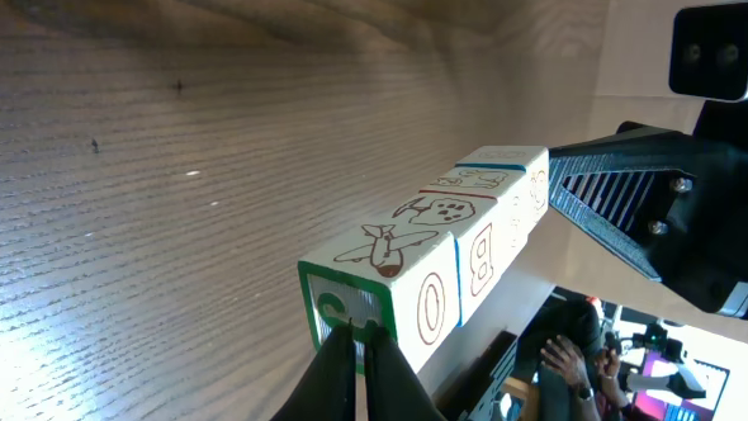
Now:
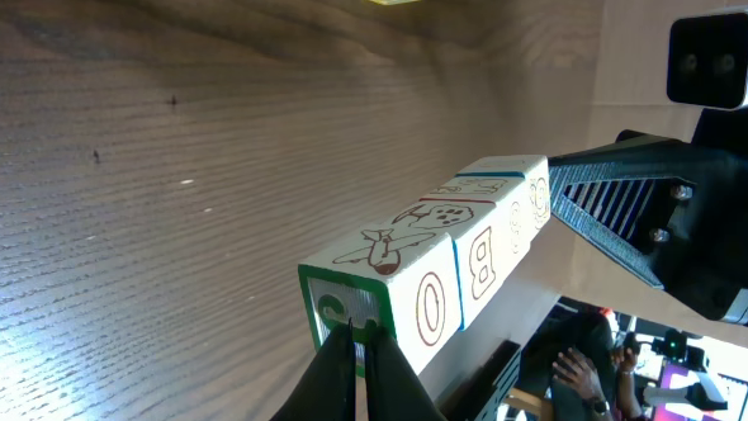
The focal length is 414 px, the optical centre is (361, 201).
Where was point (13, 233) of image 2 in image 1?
[3, 231]
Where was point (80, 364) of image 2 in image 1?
[78, 369]
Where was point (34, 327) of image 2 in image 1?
[28, 332]
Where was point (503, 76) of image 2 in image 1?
[513, 64]
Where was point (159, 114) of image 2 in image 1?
[163, 100]
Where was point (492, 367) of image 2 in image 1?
[489, 357]
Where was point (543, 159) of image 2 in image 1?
moved
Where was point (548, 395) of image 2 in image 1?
[535, 379]
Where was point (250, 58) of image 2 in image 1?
[261, 40]
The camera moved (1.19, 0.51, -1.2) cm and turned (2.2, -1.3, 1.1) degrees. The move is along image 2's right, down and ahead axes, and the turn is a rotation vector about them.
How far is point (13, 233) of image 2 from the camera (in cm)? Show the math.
Match in image 1: (3, 231)
Lens distortion: small
Without the rotation = (3, 231) rotated by (-2.2, 1.3, -1.1) degrees = (19, 253)
Shift in y = 253 − 233 = 20 px
Pixels from centre = 253 − 201 = 52 px
Depth = (focal length × move down − pixels from centre × move ahead) ÷ shift = (414 × 0.51 − 52 × (-1.2)) ÷ 20 = (211.14 − (-62.4)) ÷ 20 = 273.54 ÷ 20 = 13.7 cm
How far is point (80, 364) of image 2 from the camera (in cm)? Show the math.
Match in image 1: (78, 369)
Lens distortion: small
Without the rotation = (78, 369) rotated by (-2.2, 1.3, -1.1) degrees = (90, 390)
Shift in y = 390 − 364 = 26 px
Pixels from centre = 390 − 201 = 189 px
Depth = (focal length × move down − pixels from centre × move ahead) ÷ shift = (414 × 0.51 − 189 × (-1.2)) ÷ 26 = (211.14 − (-226.8)) ÷ 26 = 437.94 ÷ 26 = 16.8 cm
